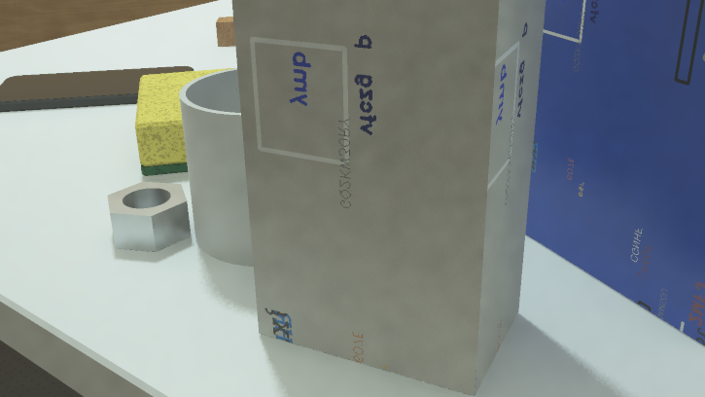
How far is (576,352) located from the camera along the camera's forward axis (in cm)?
31.2

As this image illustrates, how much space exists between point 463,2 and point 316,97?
0.062 meters

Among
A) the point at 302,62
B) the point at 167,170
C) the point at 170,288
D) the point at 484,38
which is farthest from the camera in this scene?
the point at 167,170

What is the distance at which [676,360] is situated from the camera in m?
0.307

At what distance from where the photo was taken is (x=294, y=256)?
0.299 metres

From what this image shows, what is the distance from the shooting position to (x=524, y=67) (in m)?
0.269

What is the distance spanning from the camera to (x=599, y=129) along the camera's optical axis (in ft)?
1.108

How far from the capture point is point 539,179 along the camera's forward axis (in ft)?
1.249

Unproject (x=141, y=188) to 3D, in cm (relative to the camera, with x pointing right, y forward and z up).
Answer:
(-11.2, 41.1, 0.5)

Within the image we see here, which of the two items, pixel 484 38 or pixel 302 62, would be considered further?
pixel 302 62

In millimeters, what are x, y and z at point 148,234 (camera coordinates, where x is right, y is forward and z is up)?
(-102, 386, -18)

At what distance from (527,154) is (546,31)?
83mm

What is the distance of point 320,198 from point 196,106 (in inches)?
4.02

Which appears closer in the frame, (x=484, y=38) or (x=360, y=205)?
(x=484, y=38)

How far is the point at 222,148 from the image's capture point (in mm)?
352

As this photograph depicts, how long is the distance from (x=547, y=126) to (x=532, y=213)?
0.048 m

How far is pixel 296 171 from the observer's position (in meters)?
0.282

